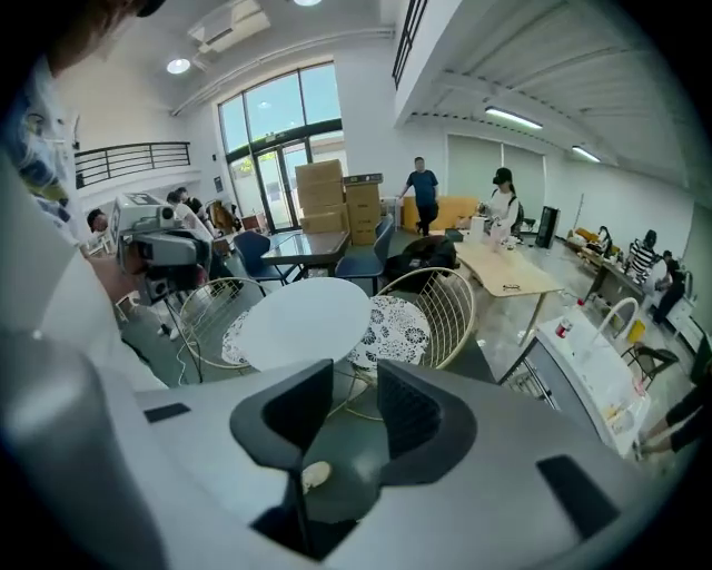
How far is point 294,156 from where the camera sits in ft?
12.214

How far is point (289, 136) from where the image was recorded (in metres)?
3.412

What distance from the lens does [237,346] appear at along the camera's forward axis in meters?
0.698

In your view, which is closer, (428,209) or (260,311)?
(260,311)

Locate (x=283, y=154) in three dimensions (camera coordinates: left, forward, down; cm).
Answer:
(197.9, 368.8, -351.2)

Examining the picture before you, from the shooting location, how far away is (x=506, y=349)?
123.1 centimetres

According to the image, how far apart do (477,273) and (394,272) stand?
2.059 ft

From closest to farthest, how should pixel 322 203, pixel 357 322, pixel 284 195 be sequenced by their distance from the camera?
pixel 357 322 → pixel 322 203 → pixel 284 195

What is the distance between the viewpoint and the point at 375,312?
0.805 metres

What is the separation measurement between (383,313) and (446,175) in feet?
13.988

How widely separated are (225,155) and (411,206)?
5.635 metres

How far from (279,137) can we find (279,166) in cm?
80.8

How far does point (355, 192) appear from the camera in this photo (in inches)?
105.76

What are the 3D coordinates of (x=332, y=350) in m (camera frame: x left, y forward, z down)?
(0.069, 0.461, 0.192)

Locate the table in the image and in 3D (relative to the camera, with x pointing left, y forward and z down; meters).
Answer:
(307,322), at (0.172, 0.577, 0.138)

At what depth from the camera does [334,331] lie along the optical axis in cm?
52.6

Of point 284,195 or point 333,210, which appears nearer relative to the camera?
point 333,210

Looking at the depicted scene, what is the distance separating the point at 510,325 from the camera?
1444 millimetres
